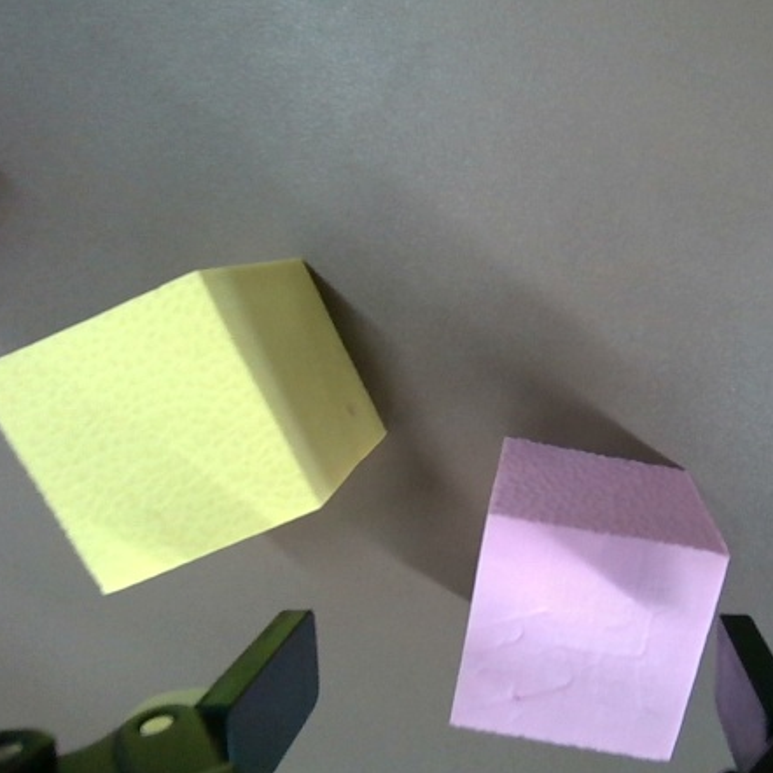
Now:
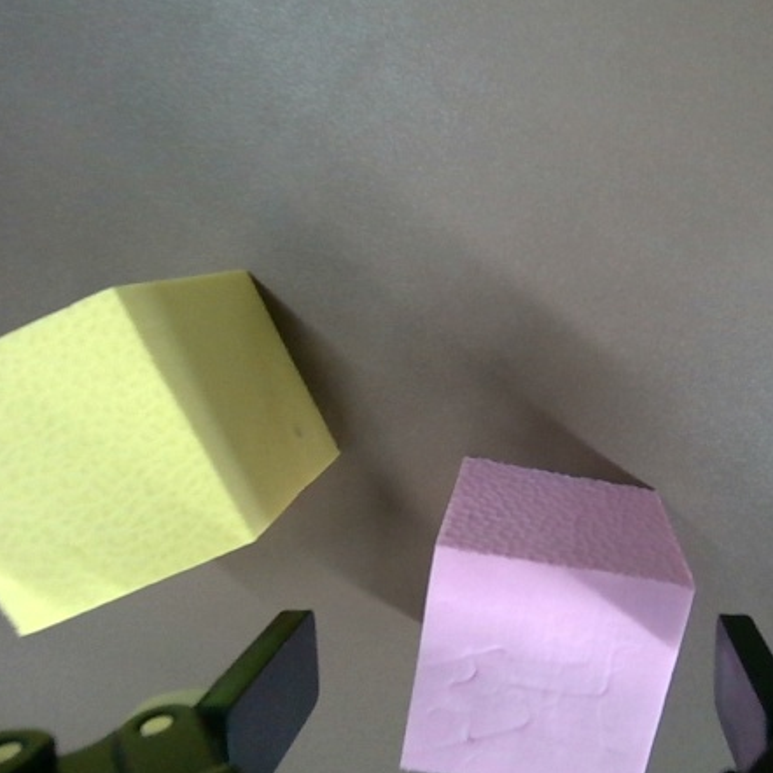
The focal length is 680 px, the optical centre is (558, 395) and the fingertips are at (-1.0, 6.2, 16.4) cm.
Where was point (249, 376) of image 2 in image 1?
[309, 357]
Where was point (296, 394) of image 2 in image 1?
[348, 376]
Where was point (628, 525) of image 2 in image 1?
[663, 500]
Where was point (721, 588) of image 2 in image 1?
[748, 563]
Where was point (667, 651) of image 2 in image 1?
[702, 615]
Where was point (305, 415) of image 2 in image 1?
[356, 395]
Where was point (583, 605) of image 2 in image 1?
[624, 572]
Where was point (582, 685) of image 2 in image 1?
[622, 647]
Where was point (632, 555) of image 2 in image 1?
[669, 526]
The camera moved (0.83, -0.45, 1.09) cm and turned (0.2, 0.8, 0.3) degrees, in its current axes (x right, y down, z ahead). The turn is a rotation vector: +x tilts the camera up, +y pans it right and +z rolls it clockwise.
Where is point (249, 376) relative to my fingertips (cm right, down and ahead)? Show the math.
Match in image 1: (309, 357)
Lens distortion: small
Without the rotation = (309, 357) rotated by (-0.2, -0.8, -0.3) degrees = (298, 361)
Disparity in x = 298 - 249 = 49 px
Pixels from centre = 298 - 558 = -260 px
Depth = (focal length · move right - pixels from centre · move ahead) / disparity = (680 · 0.83 - (-260) · 1.09) / 49 = (564.4 - (-283.4)) / 49 = 847.8 / 49 = 17.3 cm
Right of the camera = (x - centre x) · depth / focal length = (249 - 558) · 17.3 / 680 = -7.9 cm
Down from the camera = (y - centre y) · depth / focal length = (376 - 395) · 17.3 / 680 = -0.5 cm
Offset = (right, down, depth) - fingertips = (-7.9, -0.5, 17.3) - (-1.0, 6.2, 16.4) = (-6.9, -6.7, 0.9) cm
If I closed now, would that point be between the fingertips? no
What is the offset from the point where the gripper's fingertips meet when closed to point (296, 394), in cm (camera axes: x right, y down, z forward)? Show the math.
Match in image 1: (348, 376)
Lens distortion: small
Without the rotation = (348, 376) rotated by (-0.2, -0.8, -0.3) degrees = (337, 379)
Disparity in x = 337 - 296 = 41 px
Pixels from centre = 337 - 558 = -221 px
Depth = (focal length · move right - pixels from centre · move ahead) / disparity = (680 · 0.83 - (-221) · 1.09) / 41 = (564.4 - (-240.89)) / 41 = 805.29 / 41 = 19.6 cm
Right of the camera = (x - centre x) · depth / focal length = (296 - 558) · 19.6 / 680 = -7.6 cm
Down from the camera = (y - centre y) · depth / focal length = (394 - 395) · 19.6 / 680 = 0.0 cm
Offset = (right, down, depth) - fingertips = (-7.6, 0.0, 19.6) - (-1.0, 6.2, 16.4) = (-6.6, -6.2, 3.2) cm
If I closed now, would that point be between the fingertips? no
